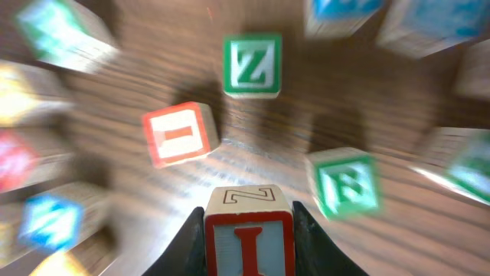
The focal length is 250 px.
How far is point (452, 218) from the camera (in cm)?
15.6
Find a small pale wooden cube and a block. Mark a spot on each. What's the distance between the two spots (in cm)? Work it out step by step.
Small pale wooden cube: at (452, 161), depth: about 12.6 cm
Block: at (249, 236), depth: about 7.7 cm
Offset in the image plane: about 10.7 cm
Depth offset = 12.6 - 7.7 = 4.9 cm
Straight-line distance = sqrt(offset in the image plane^2 + depth offset^2) = sqrt(10.7^2 + 4.9^2) = 11.8 cm
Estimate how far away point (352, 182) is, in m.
0.131
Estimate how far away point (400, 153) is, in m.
0.156
